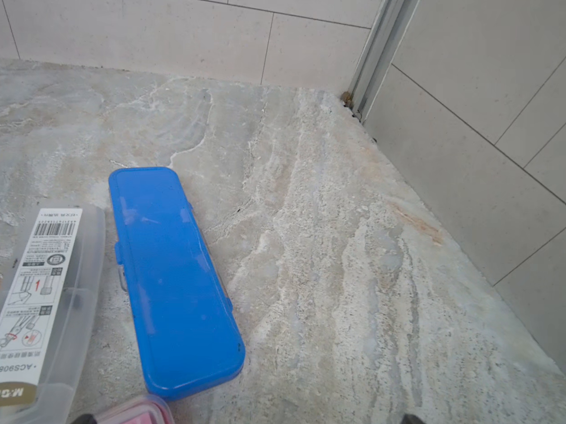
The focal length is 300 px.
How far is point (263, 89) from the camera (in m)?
0.420
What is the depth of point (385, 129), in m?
0.382
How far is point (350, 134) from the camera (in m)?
0.377
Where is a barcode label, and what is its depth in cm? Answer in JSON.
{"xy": [49, 228], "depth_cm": 18.4}
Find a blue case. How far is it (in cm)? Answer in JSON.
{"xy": [190, 344], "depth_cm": 15.3}
